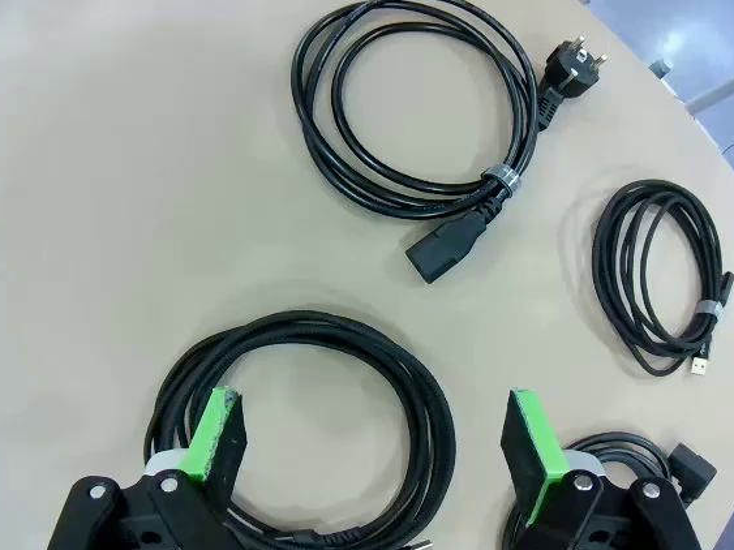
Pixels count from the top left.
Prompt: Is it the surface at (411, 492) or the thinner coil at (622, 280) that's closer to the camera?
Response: surface at (411, 492)

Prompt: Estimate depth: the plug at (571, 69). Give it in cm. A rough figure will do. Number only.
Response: 27

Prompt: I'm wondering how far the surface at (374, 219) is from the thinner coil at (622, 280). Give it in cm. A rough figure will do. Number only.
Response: 17

